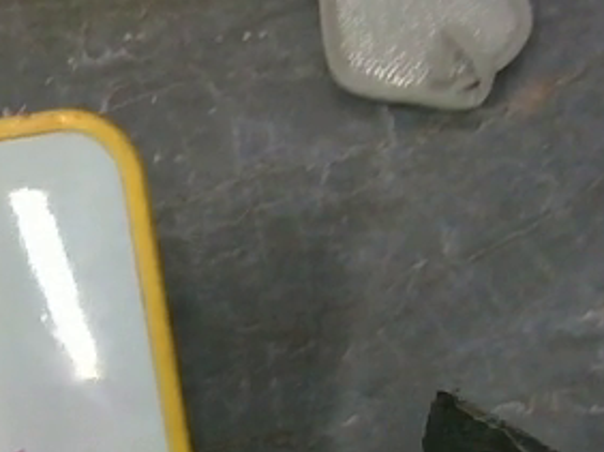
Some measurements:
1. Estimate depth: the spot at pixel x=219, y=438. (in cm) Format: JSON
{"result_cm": 33.0}
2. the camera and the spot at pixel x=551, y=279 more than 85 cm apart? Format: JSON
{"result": false}
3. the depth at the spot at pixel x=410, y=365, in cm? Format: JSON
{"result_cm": 33.8}
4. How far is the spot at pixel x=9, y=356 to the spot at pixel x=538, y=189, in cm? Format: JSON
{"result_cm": 23.4}
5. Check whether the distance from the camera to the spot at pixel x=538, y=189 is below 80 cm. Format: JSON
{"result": true}
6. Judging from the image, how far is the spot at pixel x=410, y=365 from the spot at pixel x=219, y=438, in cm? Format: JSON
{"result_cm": 8.2}
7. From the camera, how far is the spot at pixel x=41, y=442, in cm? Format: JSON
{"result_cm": 23.9}
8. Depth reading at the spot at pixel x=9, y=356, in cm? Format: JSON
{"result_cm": 23.4}
